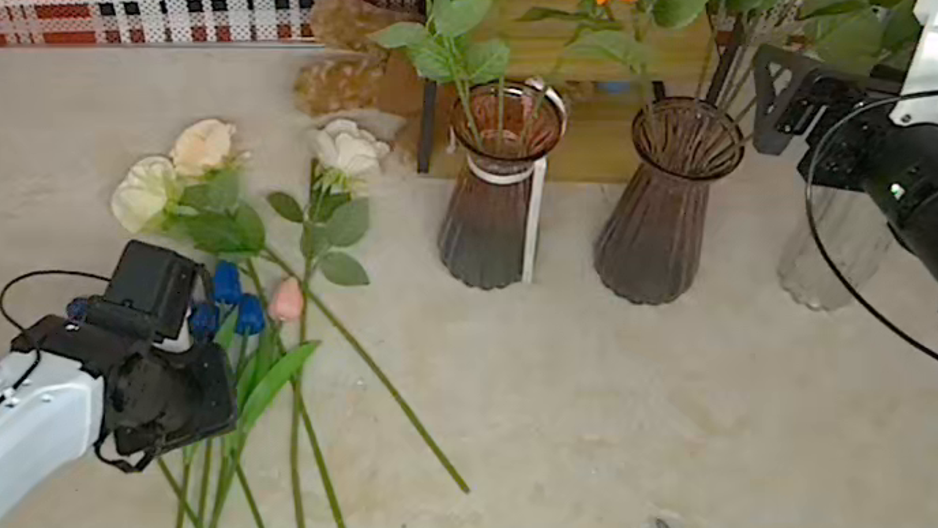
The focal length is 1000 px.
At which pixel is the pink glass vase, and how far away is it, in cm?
(503, 131), 93.5 cm
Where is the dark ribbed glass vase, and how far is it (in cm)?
(649, 248), 95.7 cm
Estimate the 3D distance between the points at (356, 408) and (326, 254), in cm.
16.9
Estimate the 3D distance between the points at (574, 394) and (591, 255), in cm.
15.7
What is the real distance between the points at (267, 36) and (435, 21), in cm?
49.8
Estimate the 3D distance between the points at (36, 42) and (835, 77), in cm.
100.2
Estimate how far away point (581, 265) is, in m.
1.05
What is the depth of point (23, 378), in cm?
58.9
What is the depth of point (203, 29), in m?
1.29
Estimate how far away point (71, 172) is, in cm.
112.6
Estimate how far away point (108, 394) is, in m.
0.63
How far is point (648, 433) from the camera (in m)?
0.93
